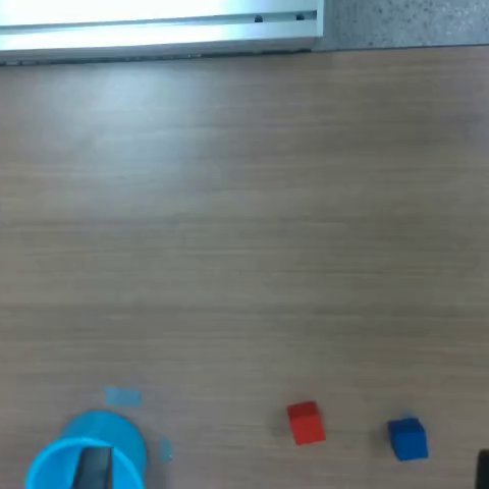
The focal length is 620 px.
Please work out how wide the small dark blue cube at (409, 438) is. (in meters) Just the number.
0.028
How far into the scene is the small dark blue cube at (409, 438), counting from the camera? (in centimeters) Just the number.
52.6
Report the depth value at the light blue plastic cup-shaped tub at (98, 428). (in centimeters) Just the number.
53.7
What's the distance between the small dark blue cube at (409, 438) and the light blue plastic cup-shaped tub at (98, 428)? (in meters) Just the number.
0.261
